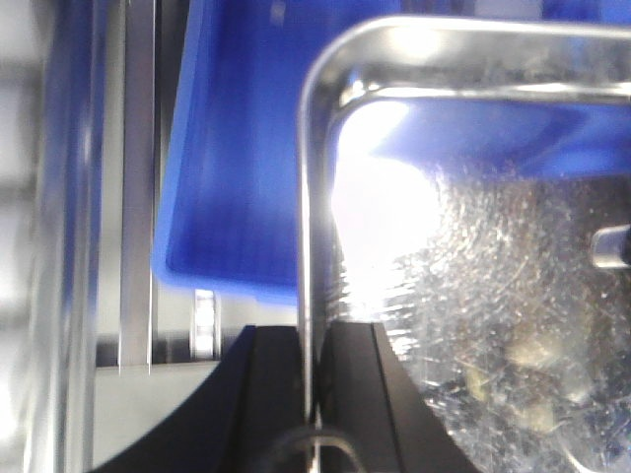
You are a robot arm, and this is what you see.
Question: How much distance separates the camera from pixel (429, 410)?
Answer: 78 mm

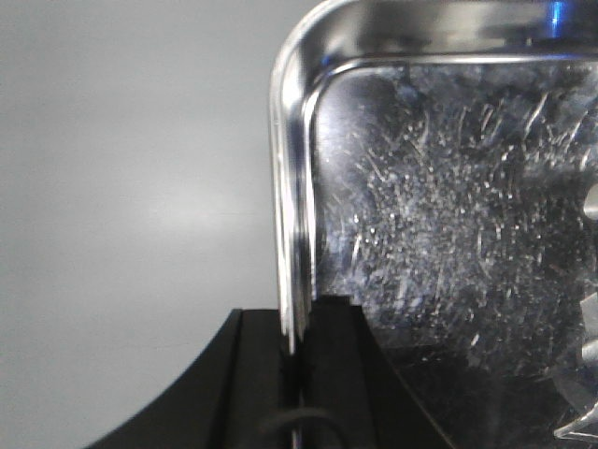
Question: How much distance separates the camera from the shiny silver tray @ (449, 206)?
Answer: 140 mm

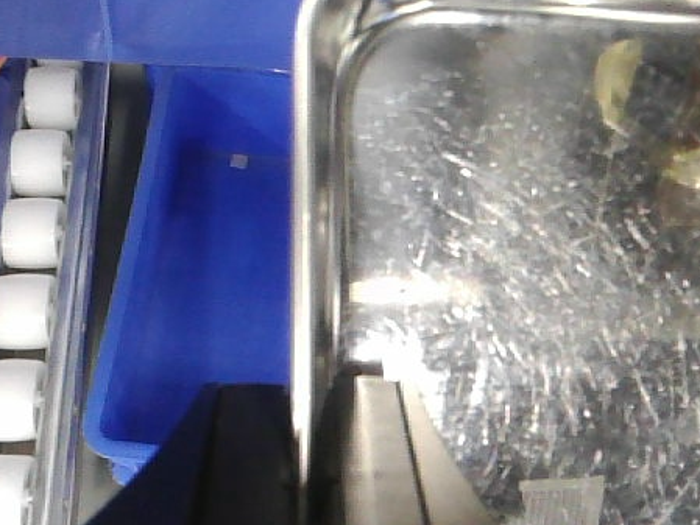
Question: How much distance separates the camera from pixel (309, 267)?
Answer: 125 mm

